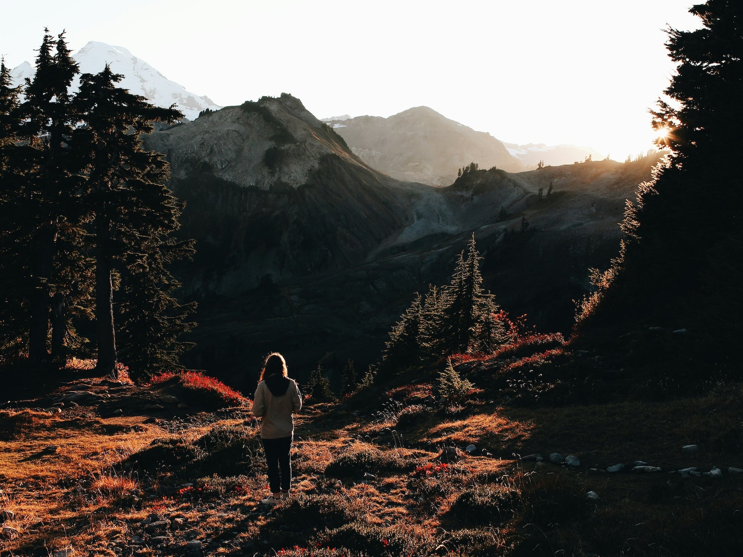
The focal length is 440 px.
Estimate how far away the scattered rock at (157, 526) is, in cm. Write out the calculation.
Edges: (144, 528), (170, 523)
Physical size ≈ 36.8 cm
Size in pixels = √((170 − 144)² + (528 − 523)²) = 26 px
Distance = focal length × physical size / size in pixels = 440 × 36.8 / 26 = 622.8 cm
